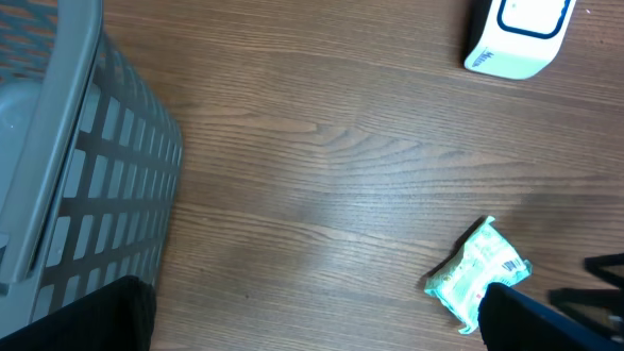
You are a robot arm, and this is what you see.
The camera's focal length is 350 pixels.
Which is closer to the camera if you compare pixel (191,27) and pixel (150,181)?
Pixel (150,181), it seems.
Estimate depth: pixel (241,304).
About 40 centimetres from the camera.
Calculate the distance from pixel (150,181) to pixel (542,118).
It comes to 46 centimetres.
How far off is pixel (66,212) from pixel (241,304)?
Around 27 centimetres.
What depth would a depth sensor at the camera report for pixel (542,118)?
44 centimetres or so.
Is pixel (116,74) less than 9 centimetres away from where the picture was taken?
No
